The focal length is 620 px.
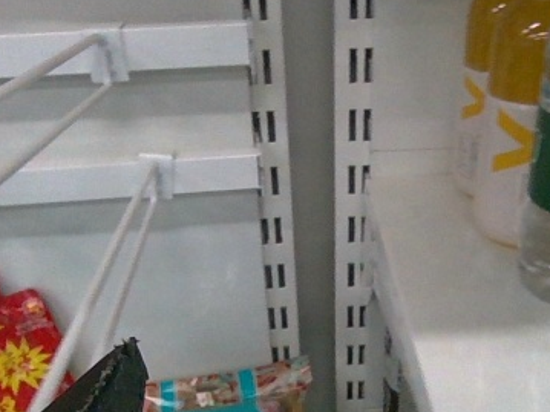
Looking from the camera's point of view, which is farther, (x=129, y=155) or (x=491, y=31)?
(x=129, y=155)

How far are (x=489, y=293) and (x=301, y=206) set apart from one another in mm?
227

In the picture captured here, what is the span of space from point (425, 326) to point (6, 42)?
0.331 m

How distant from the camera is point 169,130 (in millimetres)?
497

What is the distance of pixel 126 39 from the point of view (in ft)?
1.427

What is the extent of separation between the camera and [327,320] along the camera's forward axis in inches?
24.80

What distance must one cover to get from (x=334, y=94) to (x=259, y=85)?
60 millimetres

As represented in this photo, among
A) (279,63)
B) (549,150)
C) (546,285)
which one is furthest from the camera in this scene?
(279,63)

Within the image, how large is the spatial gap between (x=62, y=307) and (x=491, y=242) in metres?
0.381

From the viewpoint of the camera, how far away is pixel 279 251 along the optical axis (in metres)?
0.574

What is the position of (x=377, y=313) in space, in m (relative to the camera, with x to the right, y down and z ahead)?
(0.102, 0.106, 0.599)

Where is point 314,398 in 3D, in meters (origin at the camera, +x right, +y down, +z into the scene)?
(0.044, 0.215, 0.674)

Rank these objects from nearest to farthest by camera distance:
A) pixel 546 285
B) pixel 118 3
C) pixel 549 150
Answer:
pixel 549 150
pixel 546 285
pixel 118 3

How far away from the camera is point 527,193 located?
0.351 meters

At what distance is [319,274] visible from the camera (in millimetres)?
603

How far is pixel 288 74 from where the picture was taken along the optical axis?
1.652 ft

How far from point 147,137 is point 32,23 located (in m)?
0.110

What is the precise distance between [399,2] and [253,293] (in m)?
0.290

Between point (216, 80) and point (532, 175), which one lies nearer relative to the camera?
point (532, 175)

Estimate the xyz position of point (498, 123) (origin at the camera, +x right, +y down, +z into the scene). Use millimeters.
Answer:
(141, -53, 379)

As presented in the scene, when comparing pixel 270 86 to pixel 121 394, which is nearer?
pixel 121 394

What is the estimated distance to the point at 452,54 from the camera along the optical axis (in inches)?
18.77

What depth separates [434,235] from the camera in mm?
437
